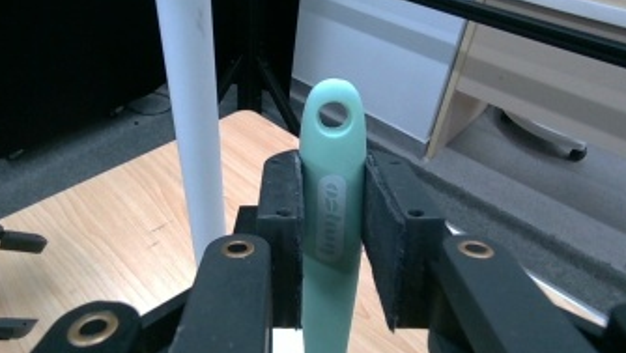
- How far away from the viewer does point (412,331) sit? [millimeters] Roughly is fine.
- 446 mm
- Would you say the teal handle or point (99,286) is farther from the camera?
- point (99,286)
- Any pole in view? Answer yes or no.
- yes
